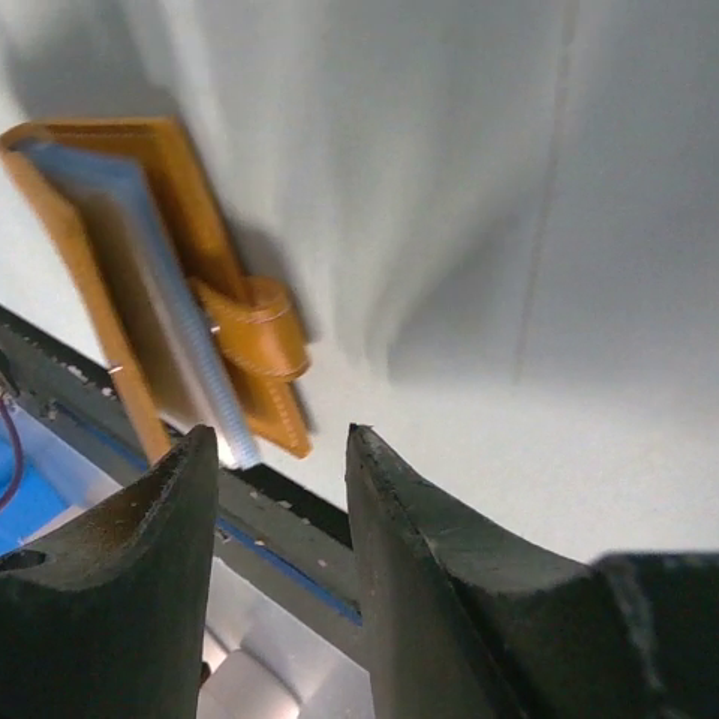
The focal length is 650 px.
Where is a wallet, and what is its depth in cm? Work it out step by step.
Pixel: (196, 322)
Opposite edges: (92, 119), (258, 456)
Span in the image = √((258 - 92)² + (456 - 119)²) = 376 px
Physical span ≈ 10.0 cm
Distance = focal length · physical span / span in the image = 650 · 10.0 / 376 = 17.3 cm
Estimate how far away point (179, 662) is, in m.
0.09
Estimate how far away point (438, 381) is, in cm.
13.7
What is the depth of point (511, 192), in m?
0.10
